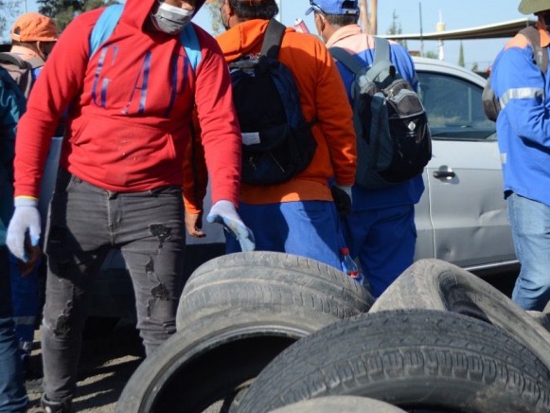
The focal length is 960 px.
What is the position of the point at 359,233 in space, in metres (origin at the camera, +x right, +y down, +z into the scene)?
(0.43, 0.14, 4.95)

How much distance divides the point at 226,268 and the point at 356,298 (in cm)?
47

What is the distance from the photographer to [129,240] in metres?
3.79

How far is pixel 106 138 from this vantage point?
3.66m

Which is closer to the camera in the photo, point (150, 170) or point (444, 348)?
point (444, 348)

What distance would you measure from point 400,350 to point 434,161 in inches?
152

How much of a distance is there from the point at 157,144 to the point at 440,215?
2988 millimetres

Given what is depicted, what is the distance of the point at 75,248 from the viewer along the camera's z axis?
12.4ft

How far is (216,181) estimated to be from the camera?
3.69m

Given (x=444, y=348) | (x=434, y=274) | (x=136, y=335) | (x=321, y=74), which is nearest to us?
(x=444, y=348)

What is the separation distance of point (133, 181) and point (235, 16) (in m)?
0.95

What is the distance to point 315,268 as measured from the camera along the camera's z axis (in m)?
3.41

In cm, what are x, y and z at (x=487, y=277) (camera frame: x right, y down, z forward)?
(163, 54, 739)

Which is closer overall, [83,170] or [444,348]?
[444,348]

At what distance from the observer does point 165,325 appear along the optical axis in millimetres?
3840

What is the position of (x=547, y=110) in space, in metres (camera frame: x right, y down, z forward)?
(1.30, -0.46, 4.57)

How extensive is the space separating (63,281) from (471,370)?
193 cm

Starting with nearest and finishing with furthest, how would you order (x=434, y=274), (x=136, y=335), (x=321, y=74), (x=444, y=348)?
(x=444, y=348), (x=434, y=274), (x=321, y=74), (x=136, y=335)

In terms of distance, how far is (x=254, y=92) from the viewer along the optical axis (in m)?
4.07

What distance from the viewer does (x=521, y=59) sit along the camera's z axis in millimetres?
4561

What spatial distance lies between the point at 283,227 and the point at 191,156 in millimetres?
498

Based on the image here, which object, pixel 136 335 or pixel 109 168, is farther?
pixel 136 335

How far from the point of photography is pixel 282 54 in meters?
4.11
